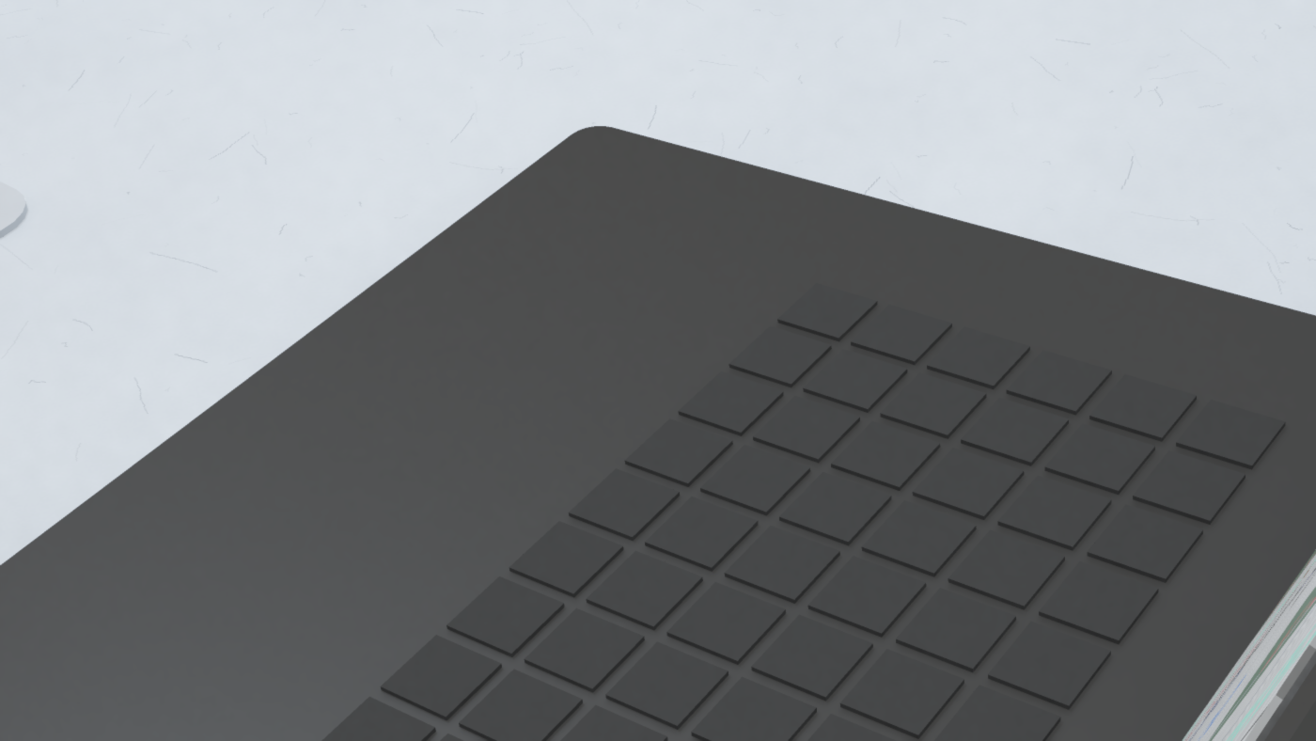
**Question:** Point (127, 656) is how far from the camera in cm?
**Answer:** 43.1 centimeters

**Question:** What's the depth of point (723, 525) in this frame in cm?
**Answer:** 44.2 centimeters

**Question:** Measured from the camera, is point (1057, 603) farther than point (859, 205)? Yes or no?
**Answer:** no

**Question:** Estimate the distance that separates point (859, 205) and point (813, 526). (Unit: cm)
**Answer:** 11.9 centimeters

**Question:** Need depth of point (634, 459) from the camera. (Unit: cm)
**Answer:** 46.2 centimeters

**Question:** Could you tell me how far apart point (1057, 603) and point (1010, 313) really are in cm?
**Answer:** 9.6 centimeters

